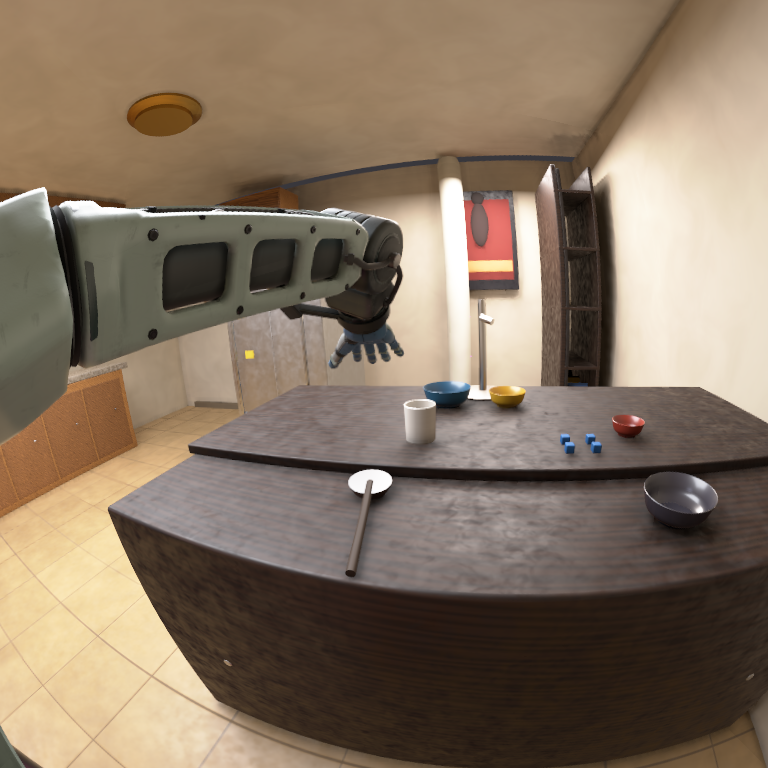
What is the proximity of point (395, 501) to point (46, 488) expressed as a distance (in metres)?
3.403

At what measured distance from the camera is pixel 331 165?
308.9 cm

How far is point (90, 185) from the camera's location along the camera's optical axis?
214.6cm

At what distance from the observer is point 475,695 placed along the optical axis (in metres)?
0.473

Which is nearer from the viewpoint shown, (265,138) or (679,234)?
(679,234)

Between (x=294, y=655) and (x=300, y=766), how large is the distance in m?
0.611

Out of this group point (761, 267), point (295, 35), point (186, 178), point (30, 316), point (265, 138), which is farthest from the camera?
point (186, 178)

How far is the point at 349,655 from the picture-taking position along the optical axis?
1.683 ft

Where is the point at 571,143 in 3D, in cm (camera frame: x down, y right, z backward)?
(-213.9, 166.8, -238.4)

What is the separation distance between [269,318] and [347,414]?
1.681 m

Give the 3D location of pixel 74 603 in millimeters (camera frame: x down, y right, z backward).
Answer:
(1116, -1574, -1088)

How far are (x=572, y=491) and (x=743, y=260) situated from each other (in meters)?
1.224

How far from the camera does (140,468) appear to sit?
2711 millimetres

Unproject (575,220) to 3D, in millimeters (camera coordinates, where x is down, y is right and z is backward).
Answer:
(-1435, 1681, -2616)

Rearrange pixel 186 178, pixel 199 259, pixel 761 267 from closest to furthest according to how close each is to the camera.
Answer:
pixel 199 259 < pixel 761 267 < pixel 186 178

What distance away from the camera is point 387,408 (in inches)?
46.83

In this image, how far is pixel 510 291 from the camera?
11.052ft

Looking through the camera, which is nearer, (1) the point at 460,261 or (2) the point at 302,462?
(2) the point at 302,462

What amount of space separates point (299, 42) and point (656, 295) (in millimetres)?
2407

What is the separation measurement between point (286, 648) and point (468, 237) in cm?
350.2

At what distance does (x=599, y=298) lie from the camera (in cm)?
228.6

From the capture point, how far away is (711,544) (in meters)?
0.379

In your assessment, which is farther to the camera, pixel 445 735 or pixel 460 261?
pixel 460 261
